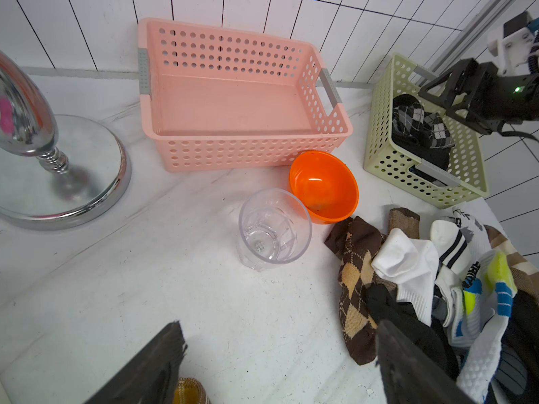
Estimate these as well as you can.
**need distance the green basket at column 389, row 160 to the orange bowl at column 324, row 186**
13 centimetres

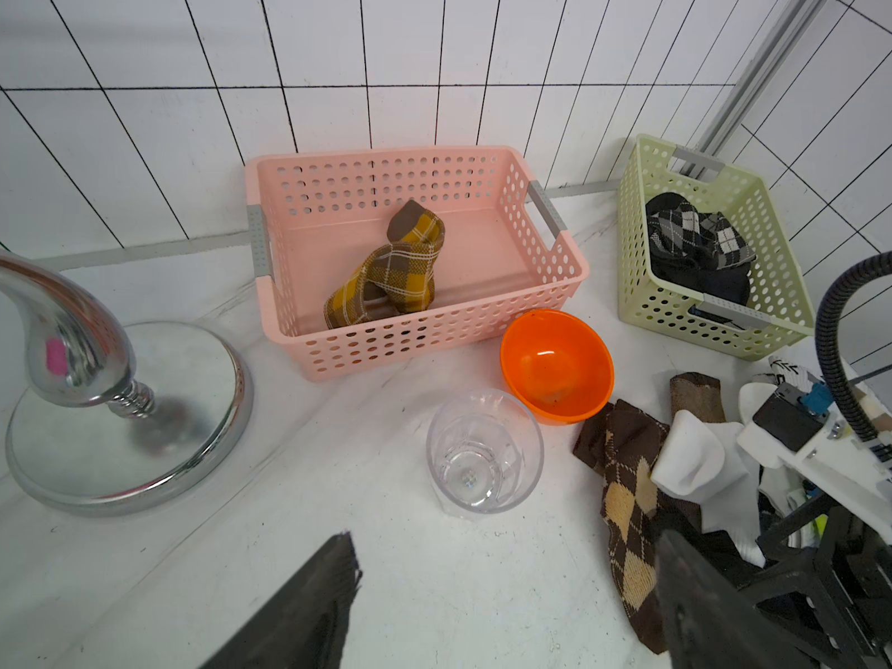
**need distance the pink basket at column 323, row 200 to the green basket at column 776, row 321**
51 centimetres

